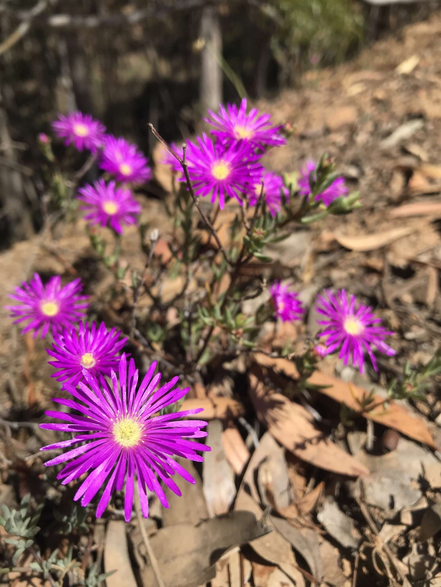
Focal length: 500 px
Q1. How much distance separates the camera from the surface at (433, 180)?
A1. 35.0 centimetres.

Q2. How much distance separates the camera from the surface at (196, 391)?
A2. 24.8 centimetres.

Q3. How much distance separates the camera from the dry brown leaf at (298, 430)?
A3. 23.8 centimetres.

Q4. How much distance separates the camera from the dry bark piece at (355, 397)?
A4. 23.6 centimetres.

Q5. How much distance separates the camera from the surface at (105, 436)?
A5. 17.2 centimetres.

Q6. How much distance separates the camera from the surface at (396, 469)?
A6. 22.8 centimetres.

